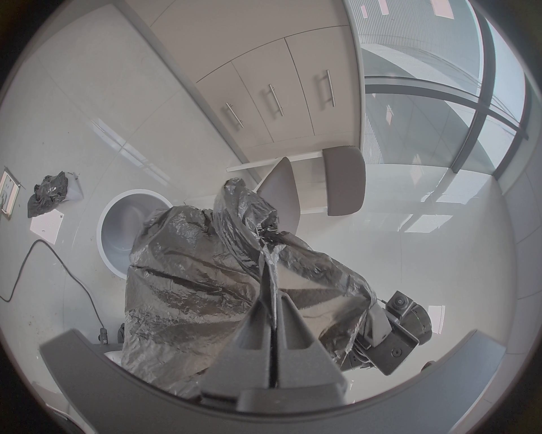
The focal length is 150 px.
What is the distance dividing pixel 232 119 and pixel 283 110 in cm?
26.9

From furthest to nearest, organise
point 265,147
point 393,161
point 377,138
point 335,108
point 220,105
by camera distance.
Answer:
1. point 393,161
2. point 377,138
3. point 265,147
4. point 220,105
5. point 335,108

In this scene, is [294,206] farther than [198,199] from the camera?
Yes

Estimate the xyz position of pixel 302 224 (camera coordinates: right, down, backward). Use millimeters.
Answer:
(294, 69, -1338)

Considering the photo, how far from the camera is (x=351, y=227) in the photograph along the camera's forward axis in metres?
1.140

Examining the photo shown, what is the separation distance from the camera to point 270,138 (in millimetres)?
726

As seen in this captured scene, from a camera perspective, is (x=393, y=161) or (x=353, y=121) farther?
(x=393, y=161)

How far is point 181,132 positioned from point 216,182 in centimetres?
33.9

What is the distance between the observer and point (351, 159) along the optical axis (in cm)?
58.8

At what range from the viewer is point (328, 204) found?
79.5cm

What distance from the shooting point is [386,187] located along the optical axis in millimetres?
1137

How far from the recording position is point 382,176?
1194 millimetres

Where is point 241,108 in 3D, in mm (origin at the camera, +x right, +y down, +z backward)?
(-138, -514, -586)

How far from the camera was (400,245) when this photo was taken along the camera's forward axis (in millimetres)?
899

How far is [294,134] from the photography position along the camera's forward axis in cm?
67.1

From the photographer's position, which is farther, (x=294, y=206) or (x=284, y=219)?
(x=294, y=206)

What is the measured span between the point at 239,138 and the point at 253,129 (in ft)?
0.383

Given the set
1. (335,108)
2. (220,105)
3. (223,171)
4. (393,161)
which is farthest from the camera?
(393,161)

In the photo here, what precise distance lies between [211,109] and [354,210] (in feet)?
3.201

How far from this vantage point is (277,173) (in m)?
0.547

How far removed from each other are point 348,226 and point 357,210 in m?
0.447

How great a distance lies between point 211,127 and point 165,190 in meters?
0.470

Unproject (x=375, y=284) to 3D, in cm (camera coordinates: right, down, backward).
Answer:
(77.2, 49.9, -87.7)
